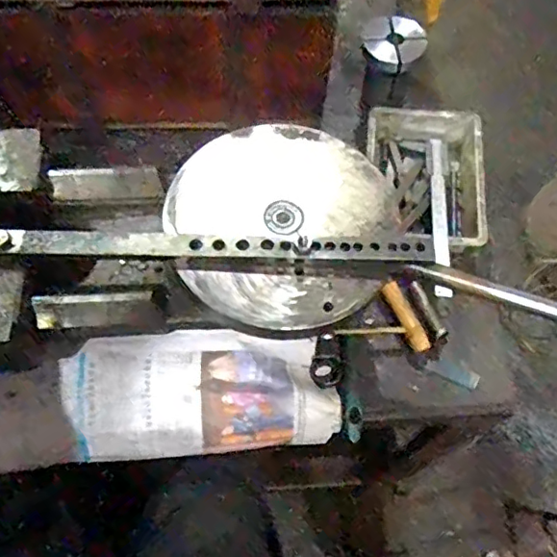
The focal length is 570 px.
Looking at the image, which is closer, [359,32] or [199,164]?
[199,164]

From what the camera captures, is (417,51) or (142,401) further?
(417,51)

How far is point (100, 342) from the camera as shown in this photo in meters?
0.516

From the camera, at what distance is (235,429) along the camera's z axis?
0.516 m

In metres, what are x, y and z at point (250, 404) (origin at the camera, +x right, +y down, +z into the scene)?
(-0.025, 0.113, 0.512)

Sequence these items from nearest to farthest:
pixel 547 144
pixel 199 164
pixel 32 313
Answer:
1. pixel 32 313
2. pixel 199 164
3. pixel 547 144

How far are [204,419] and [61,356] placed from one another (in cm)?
13.9

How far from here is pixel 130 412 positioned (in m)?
0.513

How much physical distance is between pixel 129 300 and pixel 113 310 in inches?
0.59

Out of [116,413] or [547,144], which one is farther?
[547,144]

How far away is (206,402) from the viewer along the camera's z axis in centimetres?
51.2

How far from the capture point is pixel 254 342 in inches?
20.83

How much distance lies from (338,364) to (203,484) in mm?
175

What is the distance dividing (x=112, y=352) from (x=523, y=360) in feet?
3.404

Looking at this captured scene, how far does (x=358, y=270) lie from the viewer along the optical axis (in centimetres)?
44.3

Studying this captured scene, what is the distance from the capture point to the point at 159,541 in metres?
0.524

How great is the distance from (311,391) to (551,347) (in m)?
0.946

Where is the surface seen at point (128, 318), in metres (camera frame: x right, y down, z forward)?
(-0.117, 0.032, 0.450)

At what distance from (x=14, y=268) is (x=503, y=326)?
109.1 centimetres

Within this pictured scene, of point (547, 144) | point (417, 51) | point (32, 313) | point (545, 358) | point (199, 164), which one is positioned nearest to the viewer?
point (32, 313)

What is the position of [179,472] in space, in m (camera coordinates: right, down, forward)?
(-0.096, 0.188, 0.551)

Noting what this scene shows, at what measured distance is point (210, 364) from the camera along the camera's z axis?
515mm

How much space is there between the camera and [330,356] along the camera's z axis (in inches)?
21.78
